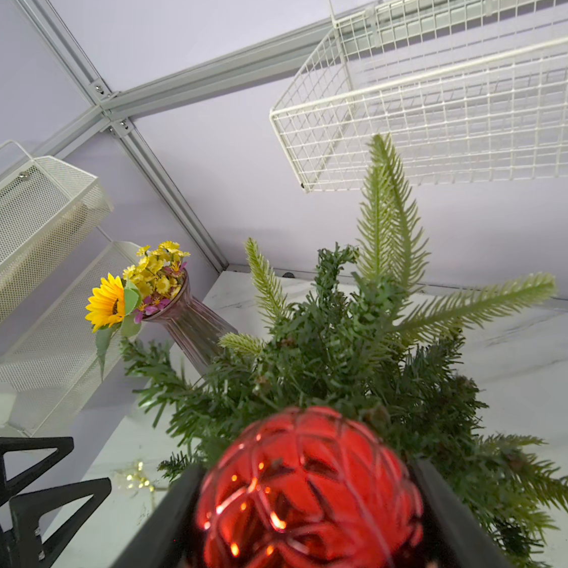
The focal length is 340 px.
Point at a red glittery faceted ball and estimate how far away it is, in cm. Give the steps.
Location: (308, 506)
Opposite edges: (197, 502), (421, 502)
Size in pixels = 421 − 197 = 224 px
True size ≈ 4.8 cm
Distance from the camera = focal length × true size ÷ size in pixels = 340 × 4.8 ÷ 224 = 7.3 cm
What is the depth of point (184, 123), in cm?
59.0
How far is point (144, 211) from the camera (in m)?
0.725
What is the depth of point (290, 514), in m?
0.067
